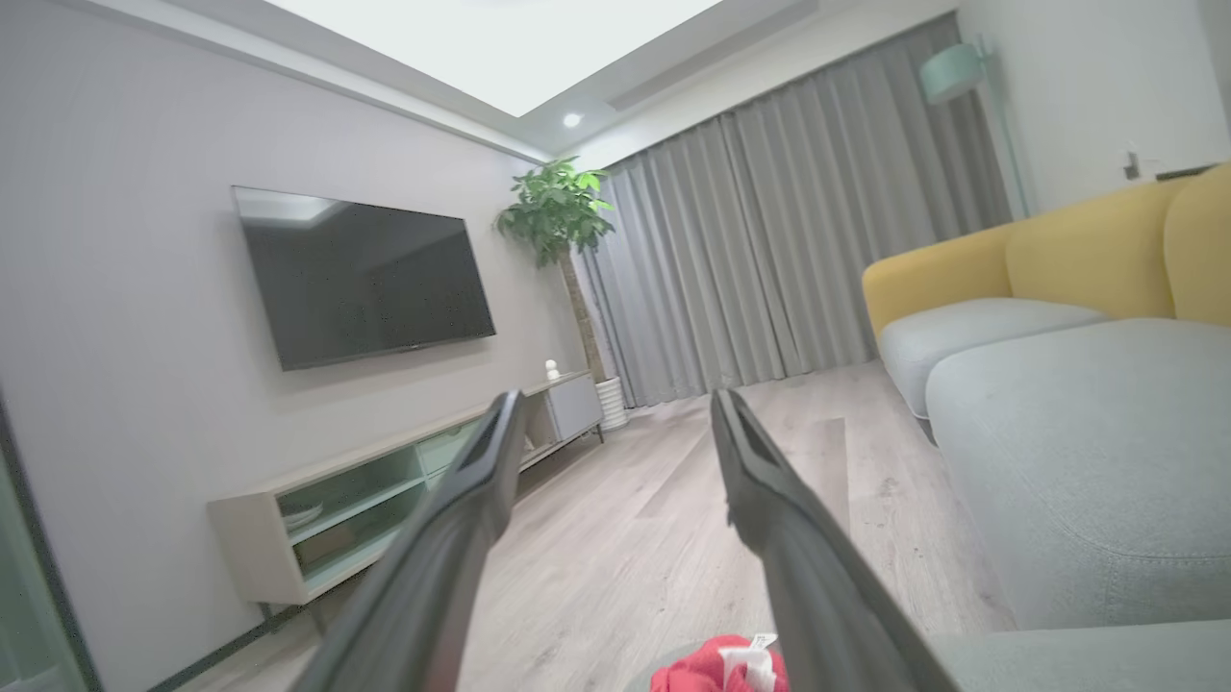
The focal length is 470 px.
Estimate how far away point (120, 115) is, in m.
1.492
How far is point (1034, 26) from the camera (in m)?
1.975
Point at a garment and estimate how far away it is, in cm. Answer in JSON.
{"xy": [716, 668], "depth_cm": 27.7}
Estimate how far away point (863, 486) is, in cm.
144.0
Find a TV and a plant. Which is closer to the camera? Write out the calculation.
TV: pixel (361, 275), depth ≈ 207.8 cm
Plant: pixel (559, 207), depth ≈ 308.4 cm
Compare the depths: 207.8 < 308.4
Closer: TV
